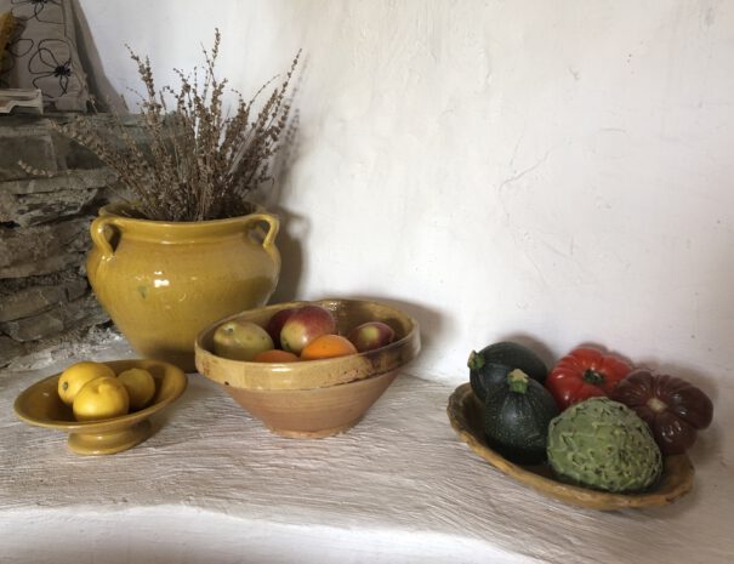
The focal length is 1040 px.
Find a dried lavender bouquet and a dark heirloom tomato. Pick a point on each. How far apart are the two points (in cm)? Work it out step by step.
Dried lavender bouquet: at (193, 146), depth ≈ 146.1 cm
Dark heirloom tomato: at (666, 408), depth ≈ 117.9 cm
Offset across the image ≈ 67.1 cm
Depth offset = 146.1 − 117.9 = 28.2 cm
Distance = √(offset across the image² + depth offset²) = √(67.1² + 28.2²) = 72.8 cm
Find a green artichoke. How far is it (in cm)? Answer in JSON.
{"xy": [603, 446], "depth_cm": 111.3}
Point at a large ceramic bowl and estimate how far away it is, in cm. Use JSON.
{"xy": [312, 380], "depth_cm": 120.6}
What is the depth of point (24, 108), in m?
1.588
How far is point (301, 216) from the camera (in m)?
1.605
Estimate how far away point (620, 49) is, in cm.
124.0
